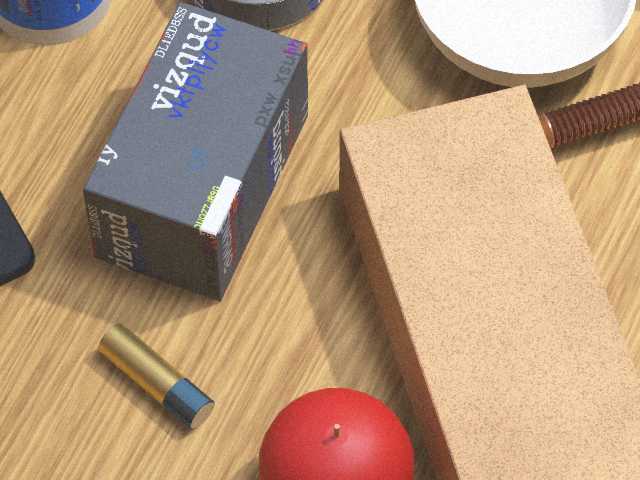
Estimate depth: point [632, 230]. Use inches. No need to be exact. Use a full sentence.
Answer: Point [632, 230] lies at roughly 50 inches from the camera.
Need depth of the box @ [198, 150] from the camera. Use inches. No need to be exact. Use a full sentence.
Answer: The box @ [198, 150] appears at a camera distance of 47 inches.
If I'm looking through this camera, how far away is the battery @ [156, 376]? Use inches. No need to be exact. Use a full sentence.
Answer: The camera is separated from the battery @ [156, 376] by 47 inches.
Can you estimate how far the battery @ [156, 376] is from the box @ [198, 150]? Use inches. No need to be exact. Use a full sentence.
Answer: The vector from the box @ [198, 150] to the battery @ [156, 376] has a length of 5 inches.
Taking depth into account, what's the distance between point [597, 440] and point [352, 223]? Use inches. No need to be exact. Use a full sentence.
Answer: The 3D distance between point [597, 440] and point [352, 223] comes to 8 inches.
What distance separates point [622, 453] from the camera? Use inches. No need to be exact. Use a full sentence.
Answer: The distance between the camera and point [622, 453] comes out to 45 inches.
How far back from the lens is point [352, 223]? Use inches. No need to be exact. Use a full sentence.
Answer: Point [352, 223] has a depth from the camera of 49 inches.
